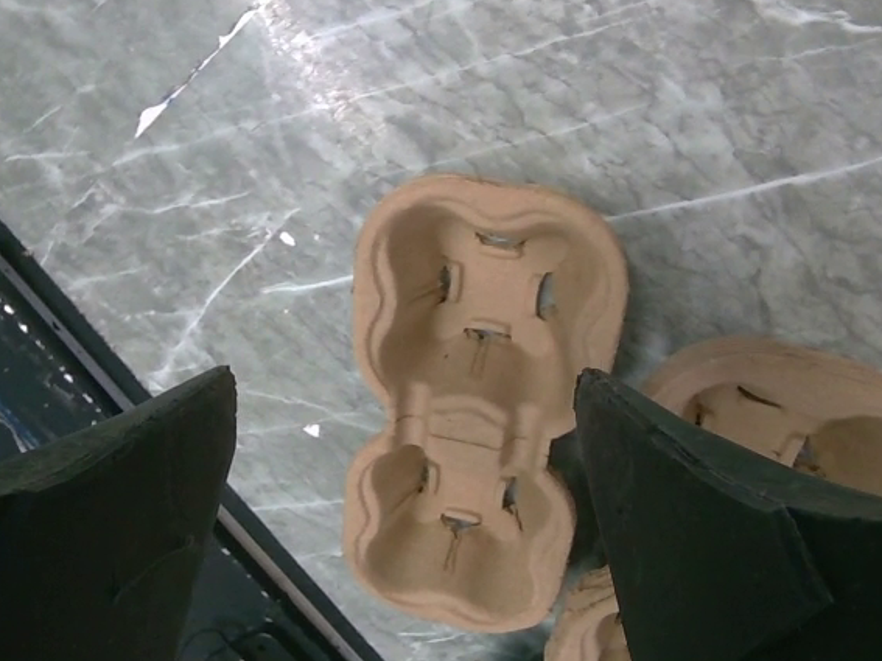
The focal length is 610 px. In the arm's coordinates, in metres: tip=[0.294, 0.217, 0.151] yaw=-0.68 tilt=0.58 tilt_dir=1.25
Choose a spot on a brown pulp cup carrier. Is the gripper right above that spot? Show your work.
Brown pulp cup carrier: at (489, 285)
Going straight down, the gripper lands at: (485, 252)
Gap right in the image ≈ 0.003 m
Gap up in the image ≈ -0.016 m
Image right, in the arm's axes = (cos(yaw), sin(yaw)) = (cos(-0.68), sin(-0.68)) = (0.778, -0.629)
Image up, in the arm's axes = (-sin(yaw), cos(yaw)) = (0.629, 0.778)
Move = gap right × image right + gap up × image up = 0.003 × (0.778, -0.629) + (-0.016) × (0.629, 0.778) = (-0.008, -0.014) m
New position = tip + move = (0.294, 0.217) + (-0.008, -0.014) = (0.286, 0.203) m
Length of the move = √((-0.008)² + (-0.014)²) = 0.016 m
Lined up (within 0.02 m)? 0.016 < 0.02, so yes
